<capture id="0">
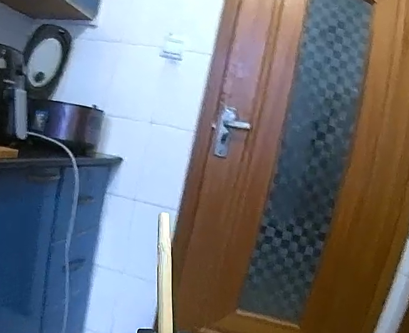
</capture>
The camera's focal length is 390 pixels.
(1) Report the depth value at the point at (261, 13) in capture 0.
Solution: Looks like 1.36 meters.
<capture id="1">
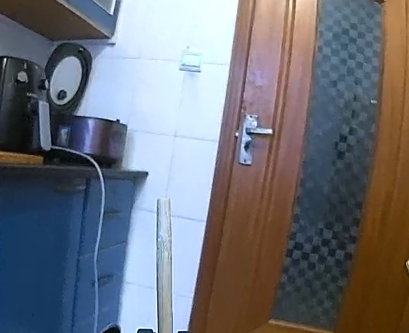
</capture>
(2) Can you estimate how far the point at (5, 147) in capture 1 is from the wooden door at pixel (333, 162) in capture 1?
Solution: Around 1.06 meters, point to point.
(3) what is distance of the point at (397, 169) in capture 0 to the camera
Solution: Close to 1.31 meters.
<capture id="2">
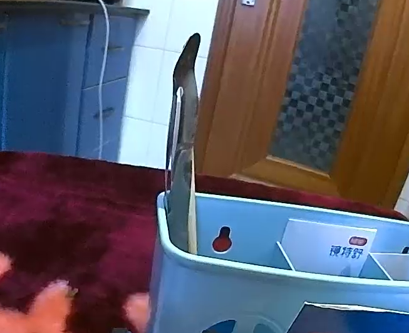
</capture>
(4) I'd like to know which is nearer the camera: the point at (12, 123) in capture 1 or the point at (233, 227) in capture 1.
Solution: Pretty sure it's the point at (12, 123) in capture 1.
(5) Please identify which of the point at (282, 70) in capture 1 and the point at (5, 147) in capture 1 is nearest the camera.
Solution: Looks like the point at (5, 147) in capture 1.
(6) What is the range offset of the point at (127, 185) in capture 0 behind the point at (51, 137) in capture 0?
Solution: Something like 0.26 meters.
